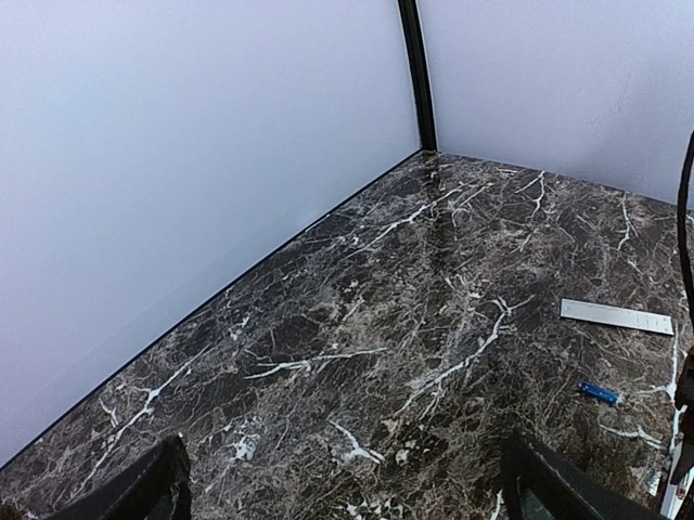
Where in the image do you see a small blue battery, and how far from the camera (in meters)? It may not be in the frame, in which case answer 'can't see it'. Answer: <598, 392>, 0.285 metres
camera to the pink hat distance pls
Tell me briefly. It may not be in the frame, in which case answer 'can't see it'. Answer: can't see it
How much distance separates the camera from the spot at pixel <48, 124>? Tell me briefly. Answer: Approximately 0.338 metres.
